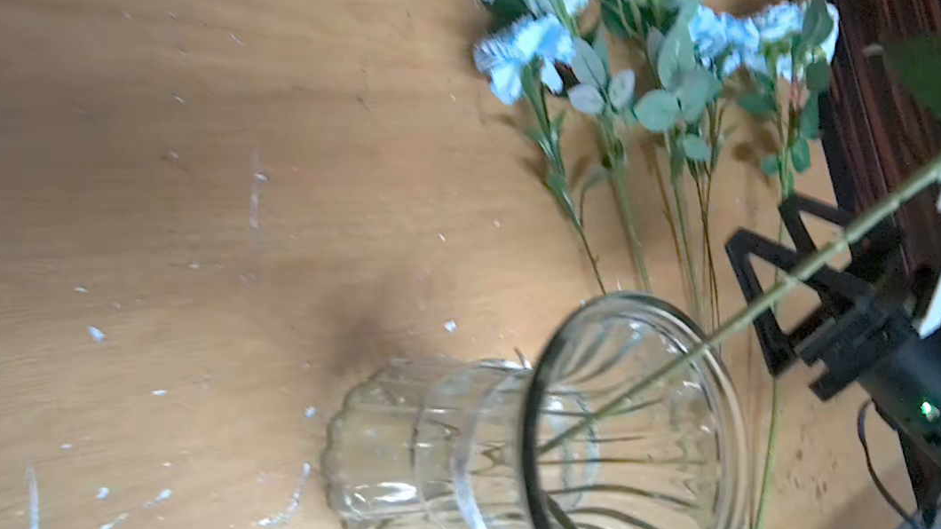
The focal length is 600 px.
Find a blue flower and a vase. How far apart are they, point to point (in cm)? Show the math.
Blue flower: at (537, 39), depth ~ 42.3 cm
Vase: at (443, 475), depth ~ 23.5 cm
Difference across the image ~ 24.4 cm
Depth difference = 42.3 - 23.5 = 18.8 cm
Total distance = sqrt(difference across the image**2 + depth difference**2) = sqrt(24.4**2 + 18.8**2) = 30.8 cm
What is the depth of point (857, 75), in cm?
72.0
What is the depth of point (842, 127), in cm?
74.4
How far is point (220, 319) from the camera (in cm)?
32.3
